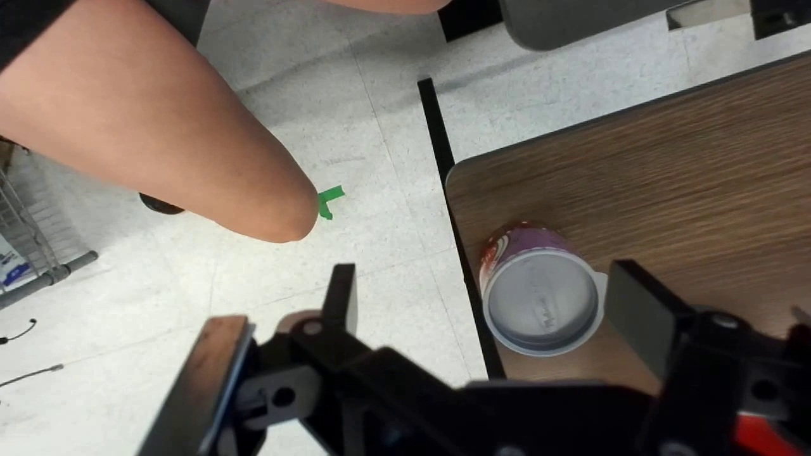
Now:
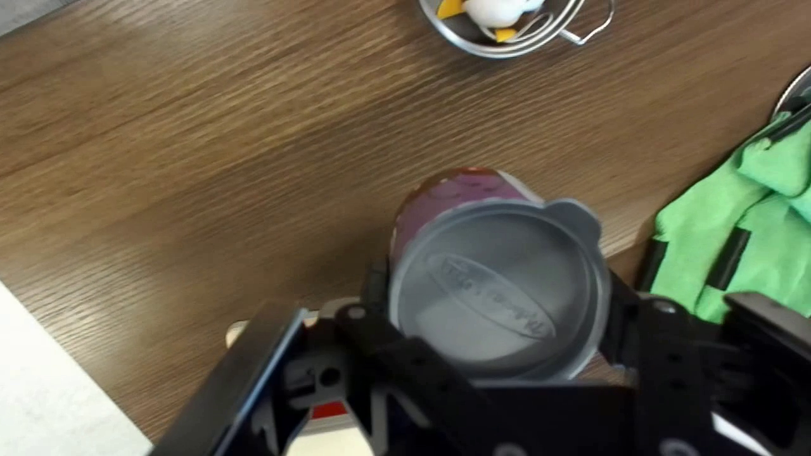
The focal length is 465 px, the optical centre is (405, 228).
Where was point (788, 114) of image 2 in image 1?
out of view
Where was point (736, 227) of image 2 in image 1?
out of view
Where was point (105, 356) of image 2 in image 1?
hidden
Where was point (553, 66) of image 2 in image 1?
out of view
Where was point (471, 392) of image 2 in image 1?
on the gripper
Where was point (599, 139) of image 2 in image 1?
out of view
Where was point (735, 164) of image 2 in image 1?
out of view
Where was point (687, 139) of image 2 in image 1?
out of view
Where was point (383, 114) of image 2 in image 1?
out of view
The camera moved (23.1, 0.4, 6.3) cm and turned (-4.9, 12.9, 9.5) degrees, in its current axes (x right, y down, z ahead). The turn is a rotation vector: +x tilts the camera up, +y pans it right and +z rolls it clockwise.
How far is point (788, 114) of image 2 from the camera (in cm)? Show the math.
Match in image 1: out of view, so can't triangulate
Depth: about 32.8 cm
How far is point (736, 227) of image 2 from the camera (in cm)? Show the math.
Match in image 1: out of view, so can't triangulate
Depth: about 34.8 cm
